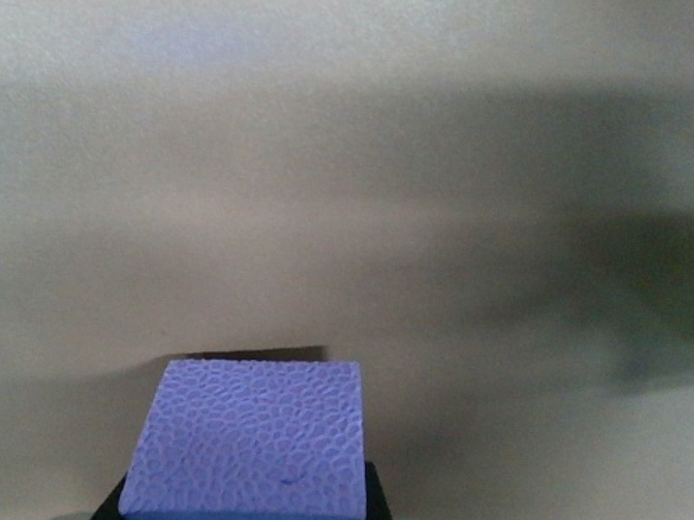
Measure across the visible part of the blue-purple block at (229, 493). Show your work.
Actual size ≈ 5.5 cm
Edge pixels: (123, 493), (364, 493)
Size in the image = 364 − 123 = 241 px
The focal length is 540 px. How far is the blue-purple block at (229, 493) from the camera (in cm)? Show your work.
Distance from the camera = focal length × actual size / size in the image = 540 × 5.5 / 241 = 12.3 cm
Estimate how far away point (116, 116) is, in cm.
14.4
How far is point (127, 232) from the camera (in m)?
0.157
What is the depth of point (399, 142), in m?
0.155
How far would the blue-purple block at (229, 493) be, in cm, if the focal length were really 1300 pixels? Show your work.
Distance from the camera = focal length × actual size / size in the image = 1300 × 5.5 / 241 = 29.7 cm
